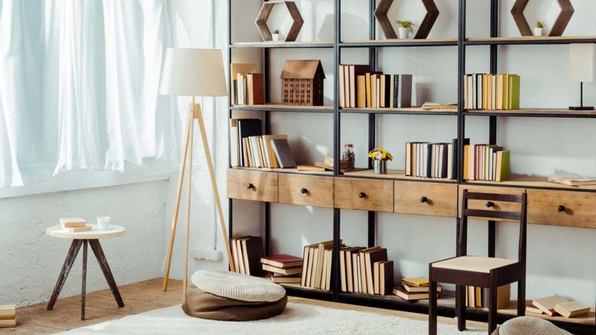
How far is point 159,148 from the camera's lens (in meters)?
5.91

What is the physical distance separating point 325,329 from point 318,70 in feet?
5.94

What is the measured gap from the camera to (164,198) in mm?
6172

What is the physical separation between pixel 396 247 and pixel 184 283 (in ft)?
4.81

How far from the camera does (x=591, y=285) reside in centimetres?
472

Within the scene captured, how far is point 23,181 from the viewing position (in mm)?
4945

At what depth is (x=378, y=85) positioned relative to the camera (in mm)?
5055

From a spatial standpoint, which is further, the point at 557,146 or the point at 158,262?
the point at 158,262

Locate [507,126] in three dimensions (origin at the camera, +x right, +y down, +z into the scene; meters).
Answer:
(1.32, -0.26, 4.94)

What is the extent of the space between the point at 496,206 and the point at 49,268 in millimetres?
2978

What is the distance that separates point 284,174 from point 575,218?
1939 millimetres

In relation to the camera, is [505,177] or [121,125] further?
[121,125]

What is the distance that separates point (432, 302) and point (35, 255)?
267cm

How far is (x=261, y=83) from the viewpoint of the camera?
18.3 ft

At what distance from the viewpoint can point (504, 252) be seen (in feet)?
16.4

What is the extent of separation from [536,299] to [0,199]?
11.2 feet

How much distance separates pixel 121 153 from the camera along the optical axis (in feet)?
18.4

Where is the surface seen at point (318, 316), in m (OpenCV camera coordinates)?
(0.12, 0.93, 4.86)

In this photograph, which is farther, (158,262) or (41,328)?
(158,262)

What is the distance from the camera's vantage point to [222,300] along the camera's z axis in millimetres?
4746

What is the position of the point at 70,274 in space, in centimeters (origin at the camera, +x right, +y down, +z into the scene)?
(-159, 75, 547)
